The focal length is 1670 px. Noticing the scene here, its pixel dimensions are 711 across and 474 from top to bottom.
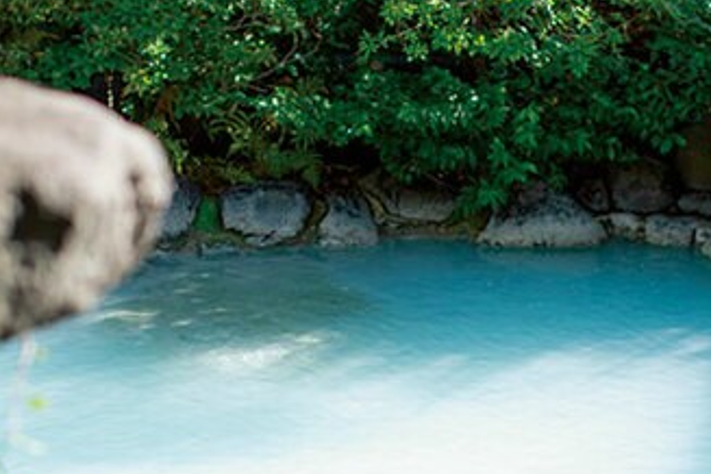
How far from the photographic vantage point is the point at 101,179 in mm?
1774

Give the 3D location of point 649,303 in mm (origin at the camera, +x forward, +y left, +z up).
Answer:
(9858, -1740, -393)

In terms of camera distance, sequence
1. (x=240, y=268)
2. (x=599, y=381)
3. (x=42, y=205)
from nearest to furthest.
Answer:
1. (x=42, y=205)
2. (x=599, y=381)
3. (x=240, y=268)

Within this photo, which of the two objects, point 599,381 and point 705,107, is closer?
point 599,381

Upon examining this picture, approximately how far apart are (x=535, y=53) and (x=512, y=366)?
231 centimetres

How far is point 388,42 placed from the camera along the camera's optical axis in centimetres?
1087

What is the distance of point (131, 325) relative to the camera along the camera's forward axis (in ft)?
30.9

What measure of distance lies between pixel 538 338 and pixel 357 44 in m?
2.78

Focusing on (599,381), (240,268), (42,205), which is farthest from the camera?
(240,268)

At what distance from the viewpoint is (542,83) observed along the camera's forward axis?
1090cm

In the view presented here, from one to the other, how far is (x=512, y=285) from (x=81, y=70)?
316 centimetres

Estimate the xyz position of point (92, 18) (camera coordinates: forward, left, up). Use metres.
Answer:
(10.96, 1.71, 1.41)

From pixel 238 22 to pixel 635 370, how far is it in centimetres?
375

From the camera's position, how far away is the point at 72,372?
342 inches

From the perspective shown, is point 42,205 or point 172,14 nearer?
point 42,205

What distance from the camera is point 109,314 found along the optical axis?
962cm

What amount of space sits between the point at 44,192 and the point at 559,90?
9308 millimetres

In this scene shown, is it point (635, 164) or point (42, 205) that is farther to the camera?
point (635, 164)

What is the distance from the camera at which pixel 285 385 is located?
8493 mm

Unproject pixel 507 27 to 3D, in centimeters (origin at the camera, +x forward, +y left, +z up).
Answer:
(1045, -95, 130)

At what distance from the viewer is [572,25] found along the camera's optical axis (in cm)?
1063

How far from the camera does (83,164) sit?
1771mm

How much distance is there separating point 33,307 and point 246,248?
358 inches
